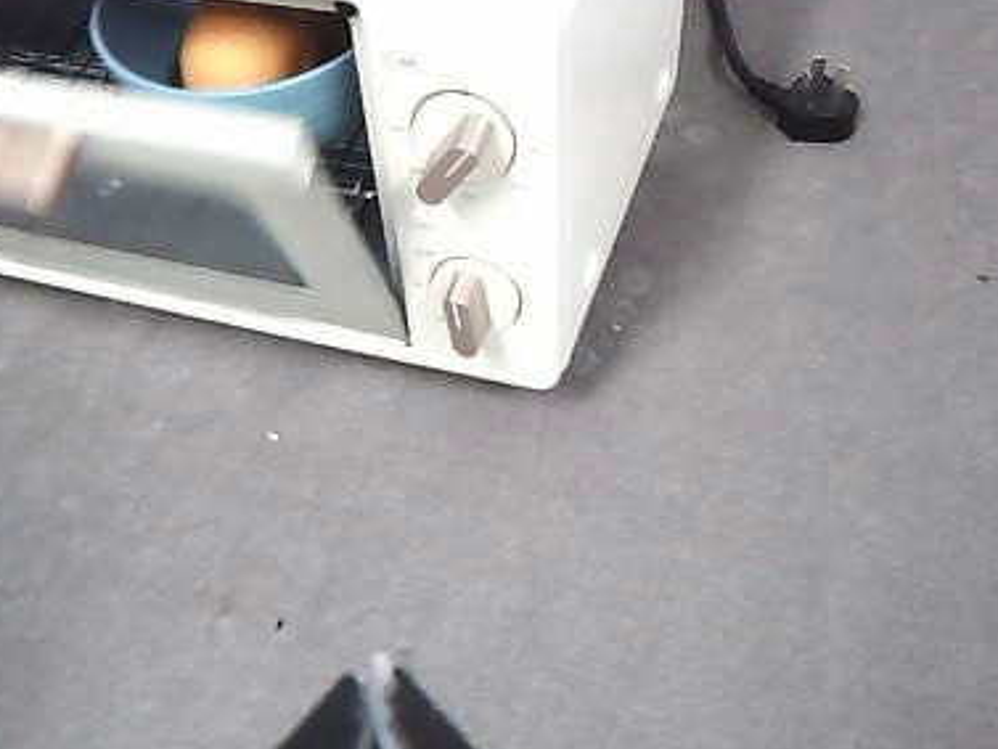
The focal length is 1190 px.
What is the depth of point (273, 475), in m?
0.52
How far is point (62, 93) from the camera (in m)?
0.41
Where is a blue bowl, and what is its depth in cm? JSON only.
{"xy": [136, 30], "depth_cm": 46.8}
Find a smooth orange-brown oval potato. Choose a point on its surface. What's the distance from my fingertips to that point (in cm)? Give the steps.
Where the fingertips would meet: pixel (382, 699), depth ≈ 13.4 cm
Smooth orange-brown oval potato: pixel (242, 43), depth ≈ 43.5 cm
Ahead = object depth - fingertip depth = 43.5 - 13.4 = 30.1 cm
Right of the fingertips ≈ -5.1 cm
Down from the fingertips ≈ -18.1 cm
Straight-line distance = √(ahead² + right² + down²) = √(30.1² + (-5.1)² + (-18.1)²) = 35.5 cm
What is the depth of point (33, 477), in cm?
52.9
